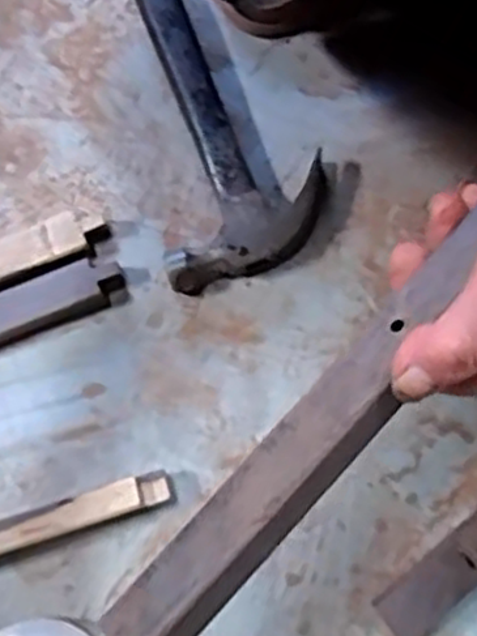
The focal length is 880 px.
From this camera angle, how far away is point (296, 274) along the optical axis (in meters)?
0.63

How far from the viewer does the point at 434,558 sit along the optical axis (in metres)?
0.57

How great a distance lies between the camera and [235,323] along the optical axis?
622 mm

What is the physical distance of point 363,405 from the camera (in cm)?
35.0

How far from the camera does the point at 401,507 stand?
2.006 ft

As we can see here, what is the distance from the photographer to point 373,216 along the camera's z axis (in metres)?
0.63

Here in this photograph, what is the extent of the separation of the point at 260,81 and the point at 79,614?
38.7cm

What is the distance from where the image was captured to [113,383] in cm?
62.0

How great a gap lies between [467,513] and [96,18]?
45.3cm

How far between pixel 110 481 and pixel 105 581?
0.203ft

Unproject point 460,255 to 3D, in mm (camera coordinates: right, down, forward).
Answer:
(92, -26, 358)

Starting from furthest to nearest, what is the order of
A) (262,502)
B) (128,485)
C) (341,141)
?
(341,141)
(128,485)
(262,502)

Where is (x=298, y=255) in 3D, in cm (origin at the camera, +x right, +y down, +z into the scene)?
(4.3, -4.5, 62.4)

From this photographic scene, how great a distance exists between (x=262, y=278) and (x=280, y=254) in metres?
0.02

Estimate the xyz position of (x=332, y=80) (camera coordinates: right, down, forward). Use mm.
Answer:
(71, -180, 646)

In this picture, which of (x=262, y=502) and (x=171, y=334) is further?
(x=171, y=334)

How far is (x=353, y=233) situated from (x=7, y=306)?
0.803 feet

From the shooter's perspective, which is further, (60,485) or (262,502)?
(60,485)

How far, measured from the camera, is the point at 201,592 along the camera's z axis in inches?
13.75

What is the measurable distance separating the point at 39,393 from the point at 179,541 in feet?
0.93

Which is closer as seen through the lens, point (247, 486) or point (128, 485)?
point (247, 486)

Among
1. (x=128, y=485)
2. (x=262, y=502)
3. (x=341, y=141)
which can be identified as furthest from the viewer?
(x=341, y=141)

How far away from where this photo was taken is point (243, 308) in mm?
625
